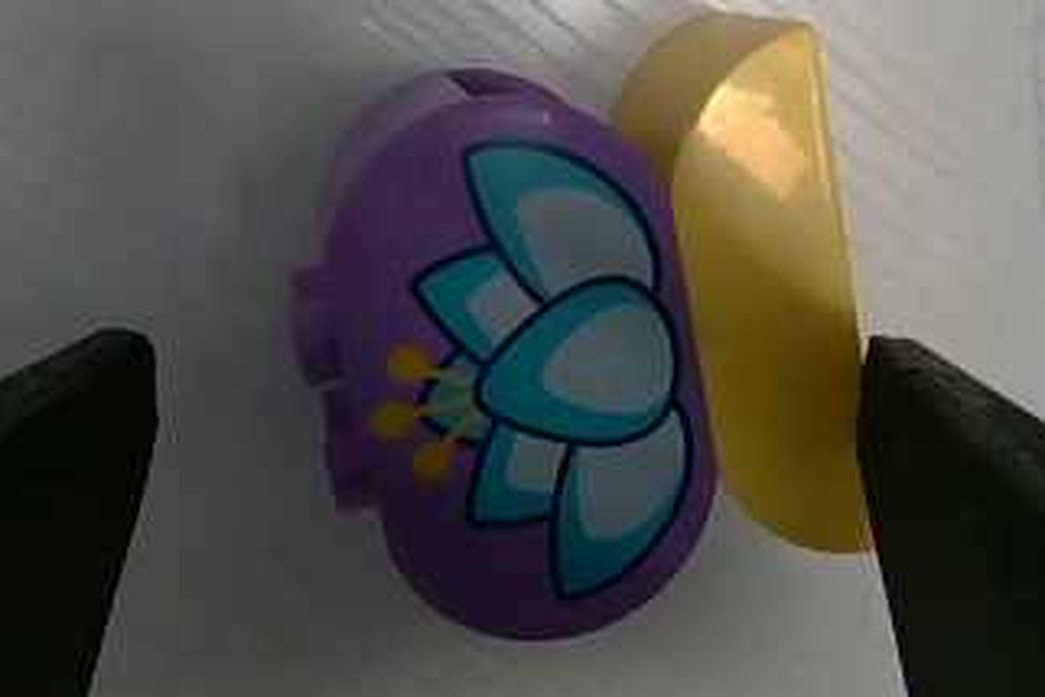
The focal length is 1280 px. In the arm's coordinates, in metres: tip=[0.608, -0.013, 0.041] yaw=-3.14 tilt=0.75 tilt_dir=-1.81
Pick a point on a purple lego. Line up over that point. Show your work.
Purple lego: pixel (493, 324)
Spot straight below the gripper: (499, 364)
Gap right in the picture ≈ -0.005 m
Gap up in the picture ≈ 0.011 m
Picture right, in the arm's axes = (cos(yaw), sin(yaw)) = (cos(-3.14), sin(-3.14)) = (-1.000, -0.002)
Picture up, in the arm's axes = (-sin(yaw), cos(yaw)) = (0.002, -1.000)
Move = gap right · picture right + gap up · picture up = -0.005 · (-1.000, -0.002) + 0.011 · (0.002, -1.000) = (0.005, -0.011) m
Goal = tip + move = (0.608, -0.013) + (0.005, -0.011) = (0.613, -0.024) m
Distance to move = √(0.005² + (-0.011)²) = 0.012 m
Lined up to begin with (within 0.02 m)? 0.012 < 0.02, so yes
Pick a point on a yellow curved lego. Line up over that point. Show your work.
Yellow curved lego: pixel (724, 109)
Spot straight below the gripper: (499, 364)
Gap right in the picture ≈ 0.023 m
Gap up in the picture ≈ 0.030 m
Picture right, in the arm's axes = (cos(yaw), sin(yaw)) = (cos(-3.14), sin(-3.14)) = (-1.000, -0.002)
Picture up, in the arm's axes = (-sin(yaw), cos(yaw)) = (0.002, -1.000)
Move = gap right · picture right + gap up · picture up = 0.023 · (-1.000, -0.002) + 0.030 · (0.002, -1.000) = (-0.023, -0.030) m
Goal = tip + move = (0.608, -0.013) + (-0.023, -0.030) = (0.585, -0.043) m
Distance to move = √((-0.023)² + (-0.030)²) = 0.038 m
Lined up to begin with (within 0.02 m)? 0.038 ≥ 0.02, so no
